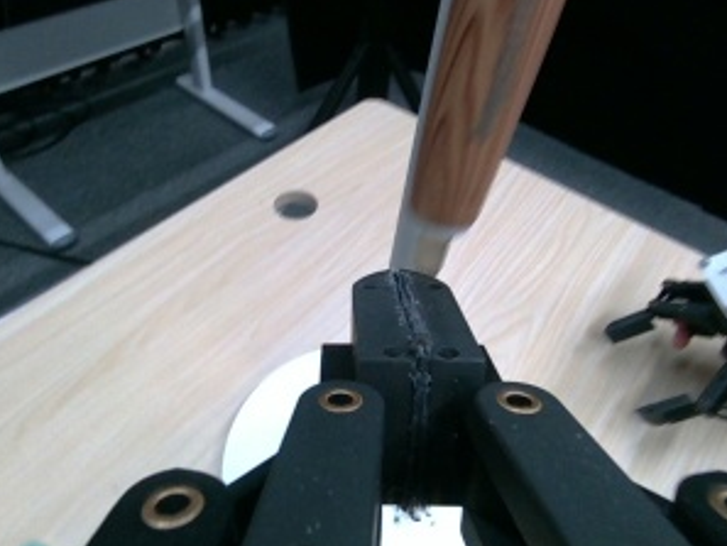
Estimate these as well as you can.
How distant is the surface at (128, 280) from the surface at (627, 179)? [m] 1.68 meters
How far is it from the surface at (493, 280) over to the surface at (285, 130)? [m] 1.50 meters
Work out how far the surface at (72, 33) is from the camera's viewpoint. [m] 1.57 meters
